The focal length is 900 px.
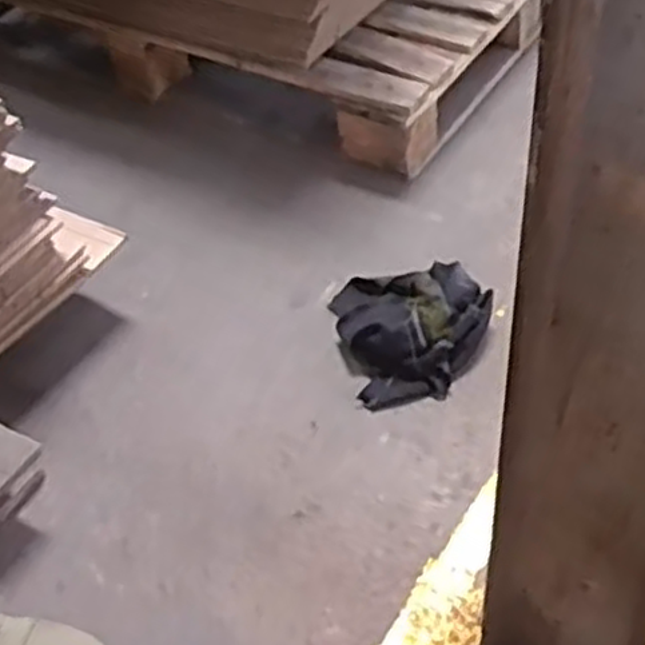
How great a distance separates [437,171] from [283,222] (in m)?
0.275

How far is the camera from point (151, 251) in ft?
4.831

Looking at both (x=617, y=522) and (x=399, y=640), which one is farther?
(x=399, y=640)

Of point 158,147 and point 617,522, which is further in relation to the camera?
point 158,147

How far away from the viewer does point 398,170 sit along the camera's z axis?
1.525 metres

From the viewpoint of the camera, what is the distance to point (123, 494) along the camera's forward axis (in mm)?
1162

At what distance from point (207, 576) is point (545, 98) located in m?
0.793

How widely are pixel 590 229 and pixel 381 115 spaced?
101.9cm

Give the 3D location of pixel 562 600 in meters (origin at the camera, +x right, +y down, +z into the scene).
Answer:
(0.219, 0.253, 0.803)

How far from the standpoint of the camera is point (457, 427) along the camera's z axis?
1171mm

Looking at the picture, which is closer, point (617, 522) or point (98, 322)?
point (617, 522)

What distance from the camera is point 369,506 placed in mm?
1119

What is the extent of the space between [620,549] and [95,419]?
2.534ft

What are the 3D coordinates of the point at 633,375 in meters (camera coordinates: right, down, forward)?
(0.200, 0.034, 0.564)

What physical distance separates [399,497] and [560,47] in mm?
786

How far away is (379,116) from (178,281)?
0.425 meters

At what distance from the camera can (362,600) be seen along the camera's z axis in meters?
1.030

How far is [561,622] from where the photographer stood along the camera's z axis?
82.7cm

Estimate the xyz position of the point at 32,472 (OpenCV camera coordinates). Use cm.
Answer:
(-35.8, 18.7, 116.8)

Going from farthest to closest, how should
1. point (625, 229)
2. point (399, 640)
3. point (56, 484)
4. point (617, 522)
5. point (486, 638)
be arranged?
point (56, 484), point (399, 640), point (486, 638), point (617, 522), point (625, 229)

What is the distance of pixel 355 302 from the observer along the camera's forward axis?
1315 millimetres

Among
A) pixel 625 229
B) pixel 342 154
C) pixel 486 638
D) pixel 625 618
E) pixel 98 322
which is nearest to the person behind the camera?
pixel 625 229

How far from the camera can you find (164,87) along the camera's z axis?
5.811ft
